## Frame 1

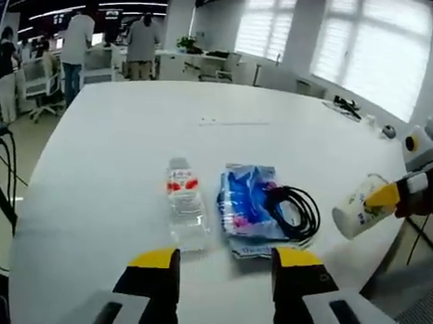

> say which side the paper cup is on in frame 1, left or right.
Right.
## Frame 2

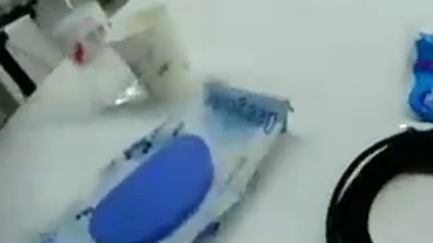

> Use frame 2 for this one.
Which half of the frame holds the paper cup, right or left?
Left.
